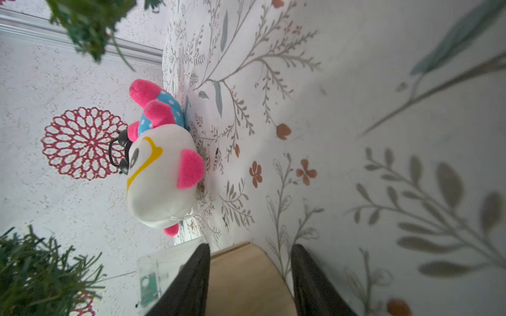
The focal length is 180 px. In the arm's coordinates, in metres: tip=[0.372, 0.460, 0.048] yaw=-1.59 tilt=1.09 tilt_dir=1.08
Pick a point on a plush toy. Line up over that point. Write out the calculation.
Plush toy: pixel (162, 163)
Going straight down, the gripper lands at: (284, 244)
Error right in the picture ≈ -0.126 m
Error up in the picture ≈ 0.036 m
Picture right, in the arm's axes = (cos(yaw), sin(yaw)) = (cos(-1.59), sin(-1.59)) = (-0.019, -1.000)
Picture up, in the arm's axes = (-sin(yaw), cos(yaw)) = (1.000, -0.019)
Move = error right · picture right + error up · picture up = -0.126 · (-0.019, -1.000) + 0.036 · (1.000, -0.019) = (0.038, 0.125) m
Goal = tip + move = (0.372, 0.460) + (0.038, 0.125) = (0.410, 0.585) m
Length of the move = √(0.038² + 0.125²) = 0.131 m
Lined up before the move (within 0.02 m)? 0.131 ≥ 0.02, so no
